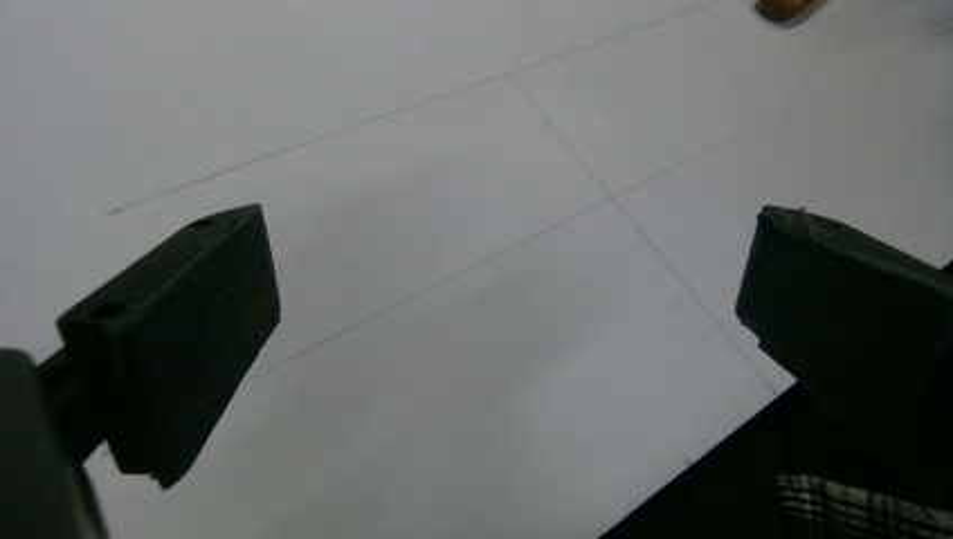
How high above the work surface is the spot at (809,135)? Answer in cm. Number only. 0.0
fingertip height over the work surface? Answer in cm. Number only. 8.9
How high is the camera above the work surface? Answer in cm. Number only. 18.1
